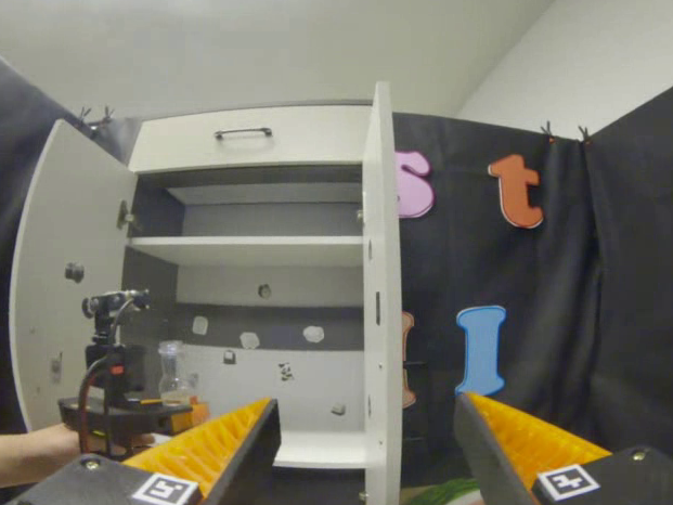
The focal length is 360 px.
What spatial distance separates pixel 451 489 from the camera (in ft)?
1.987

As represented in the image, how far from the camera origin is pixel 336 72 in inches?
87.76

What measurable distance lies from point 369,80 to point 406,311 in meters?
2.204

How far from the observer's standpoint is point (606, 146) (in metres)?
0.956

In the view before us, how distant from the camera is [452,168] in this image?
101.6 centimetres

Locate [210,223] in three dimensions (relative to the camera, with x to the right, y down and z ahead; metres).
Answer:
(-0.330, -0.085, 0.865)

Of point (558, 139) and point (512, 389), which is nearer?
point (512, 389)

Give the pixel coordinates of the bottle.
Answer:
[171,372]

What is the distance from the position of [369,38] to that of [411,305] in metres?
2.054

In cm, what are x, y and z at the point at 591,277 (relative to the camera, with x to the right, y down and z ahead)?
(84.5, 9.5, 92.8)

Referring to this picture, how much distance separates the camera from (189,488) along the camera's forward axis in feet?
0.207

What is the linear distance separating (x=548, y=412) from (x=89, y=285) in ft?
3.998

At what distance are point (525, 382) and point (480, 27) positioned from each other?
238.0 cm

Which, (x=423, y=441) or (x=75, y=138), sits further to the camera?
(x=423, y=441)

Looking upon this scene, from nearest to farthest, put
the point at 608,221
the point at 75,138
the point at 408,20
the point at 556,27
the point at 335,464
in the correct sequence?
the point at 75,138 < the point at 335,464 < the point at 608,221 < the point at 556,27 < the point at 408,20

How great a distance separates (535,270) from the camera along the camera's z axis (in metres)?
0.967

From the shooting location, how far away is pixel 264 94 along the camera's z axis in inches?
95.11

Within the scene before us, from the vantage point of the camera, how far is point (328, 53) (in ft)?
6.700
